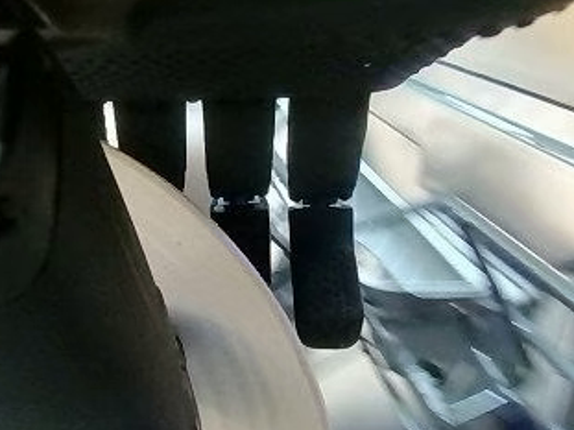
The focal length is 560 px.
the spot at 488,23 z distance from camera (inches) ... 2.8
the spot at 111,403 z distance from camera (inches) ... 2.4
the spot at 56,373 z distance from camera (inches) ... 2.2
